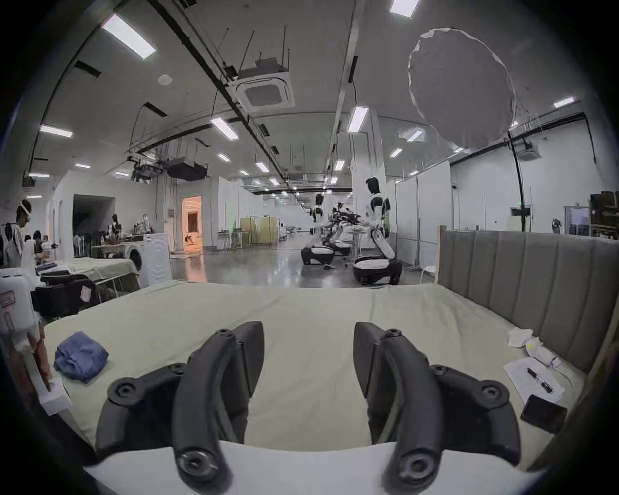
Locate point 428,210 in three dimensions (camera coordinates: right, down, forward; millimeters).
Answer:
(1998, -633, 2623)

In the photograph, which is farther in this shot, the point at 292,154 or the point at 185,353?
the point at 292,154

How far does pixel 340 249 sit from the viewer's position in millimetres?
4801

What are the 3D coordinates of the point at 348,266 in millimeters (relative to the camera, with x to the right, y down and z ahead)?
(814, 380, 3697)

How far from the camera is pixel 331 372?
1.276 feet

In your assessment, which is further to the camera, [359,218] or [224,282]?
[224,282]

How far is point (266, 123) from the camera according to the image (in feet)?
19.85

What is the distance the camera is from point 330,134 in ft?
21.61

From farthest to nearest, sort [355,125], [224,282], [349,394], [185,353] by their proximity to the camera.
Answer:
[355,125] → [224,282] → [185,353] → [349,394]

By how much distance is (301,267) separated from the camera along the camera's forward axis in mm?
3902

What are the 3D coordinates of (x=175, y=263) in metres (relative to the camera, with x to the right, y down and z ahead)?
(-3.832, 0.444, 4.311)

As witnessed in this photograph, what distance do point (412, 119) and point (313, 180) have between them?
5.33 metres

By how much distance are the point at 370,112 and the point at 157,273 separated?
7566 mm

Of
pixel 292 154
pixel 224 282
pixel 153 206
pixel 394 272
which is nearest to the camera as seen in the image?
pixel 394 272

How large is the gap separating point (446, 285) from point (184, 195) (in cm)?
884.2

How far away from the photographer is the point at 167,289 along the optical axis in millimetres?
953

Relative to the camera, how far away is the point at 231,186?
735.5cm

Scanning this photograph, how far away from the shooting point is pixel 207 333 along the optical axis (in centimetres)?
53.6

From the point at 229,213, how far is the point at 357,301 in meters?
7.61

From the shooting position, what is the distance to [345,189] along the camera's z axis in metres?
8.05

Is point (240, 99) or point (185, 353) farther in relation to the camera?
point (240, 99)

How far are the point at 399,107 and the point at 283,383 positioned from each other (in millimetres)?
7493

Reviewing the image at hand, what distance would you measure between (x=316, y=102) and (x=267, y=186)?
4.34 meters
